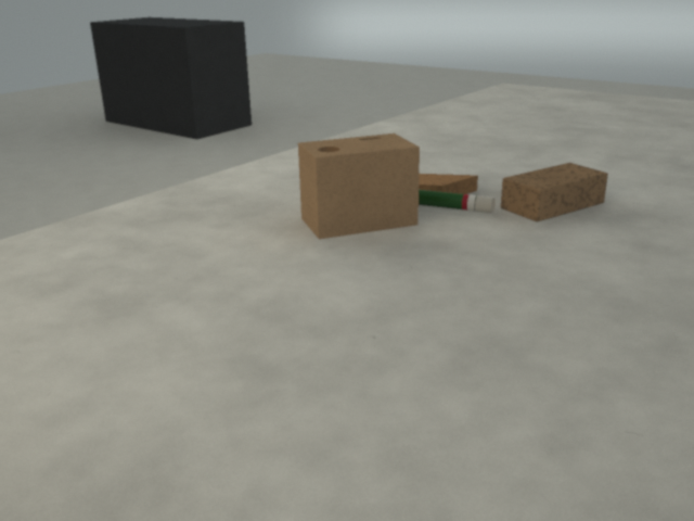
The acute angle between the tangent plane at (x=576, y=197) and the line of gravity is 0°.
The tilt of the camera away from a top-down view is 66°.
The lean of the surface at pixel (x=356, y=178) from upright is 0°.
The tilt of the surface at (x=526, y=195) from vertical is 0°.
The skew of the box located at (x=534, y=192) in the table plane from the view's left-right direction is 32°.
